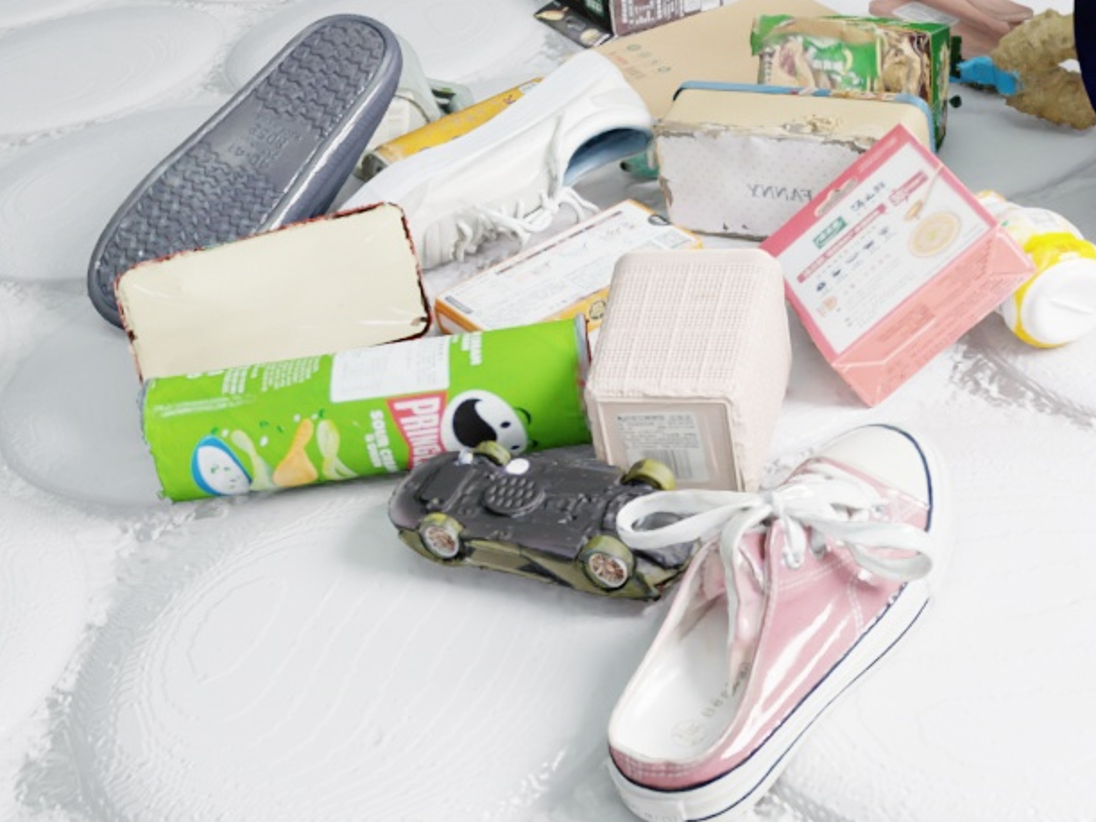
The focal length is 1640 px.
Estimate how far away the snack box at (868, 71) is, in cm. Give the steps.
Endpoints: (750, 46), (953, 71)
True size ~ 13.4 cm
Size in the image = sqrt((953 - 750)**2 + (71 - 46)**2) = 205 px
Distance = focal length * true size / size in the image = 1640 * 13.4 / 205 = 107.2 cm
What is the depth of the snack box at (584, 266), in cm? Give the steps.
Endpoints: (450, 333), (671, 224)
True size ~ 14.9 cm
Size in the image = sqrt((671 - 450)**2 + (333 - 224)**2) = 246 px
Distance = focal length * true size / size in the image = 1640 * 14.9 / 246 = 99.3 cm
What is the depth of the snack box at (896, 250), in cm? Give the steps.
Endpoints: (807, 334), (972, 192)
True size ~ 11.9 cm
Size in the image = sqrt((972 - 807)**2 + (334 - 192)**2) = 218 px
Distance = focal length * true size / size in the image = 1640 * 11.9 / 218 = 89.5 cm
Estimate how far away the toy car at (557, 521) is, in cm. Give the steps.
Endpoints: (394, 491), (691, 549)
True size ~ 14.6 cm
Size in the image = sqrt((691 - 394)**2 + (549 - 491)**2) = 303 px
Distance = focal length * true size / size in the image = 1640 * 14.6 / 303 = 79.0 cm
